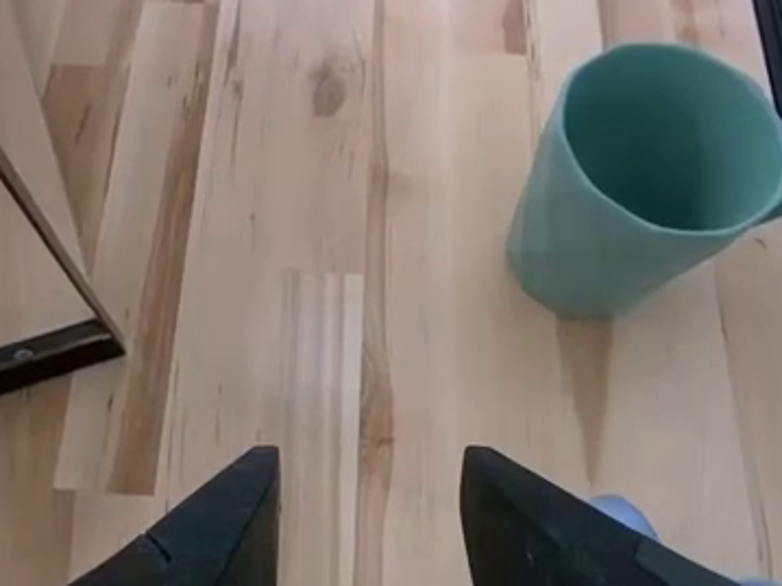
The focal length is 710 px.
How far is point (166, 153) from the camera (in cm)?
36.8
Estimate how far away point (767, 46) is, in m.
0.407
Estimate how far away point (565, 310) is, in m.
0.338
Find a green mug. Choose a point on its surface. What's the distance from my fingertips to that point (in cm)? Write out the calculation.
Where the fingertips would meet: at (382, 480), depth ≈ 11.0 cm
Green mug: at (667, 168), depth ≈ 31.9 cm
Ahead = object depth − fingertip depth = 31.9 − 11.0 = 20.9 cm
Right of the fingertips ≈ 15.0 cm
Down from the fingertips ≈ -10.5 cm
Straight-line distance = √(ahead² + right² + down²) = √(20.9² + 15.0² + (-10.5)²) = 27.8 cm
